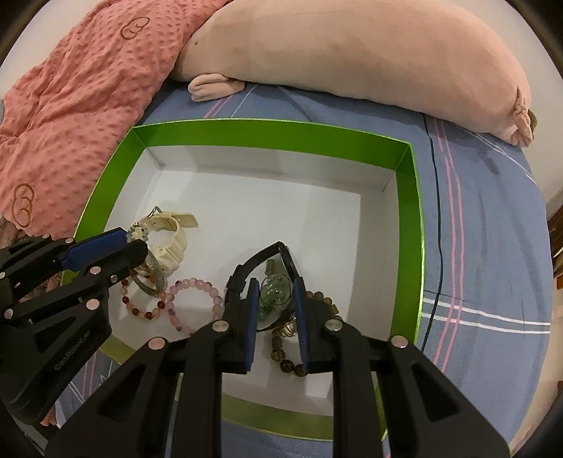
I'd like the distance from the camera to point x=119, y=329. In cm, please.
About 17 cm.

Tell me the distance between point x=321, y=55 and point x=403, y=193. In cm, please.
About 20 cm.

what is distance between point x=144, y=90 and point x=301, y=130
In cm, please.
About 30 cm.

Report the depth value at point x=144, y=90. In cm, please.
About 25 cm.

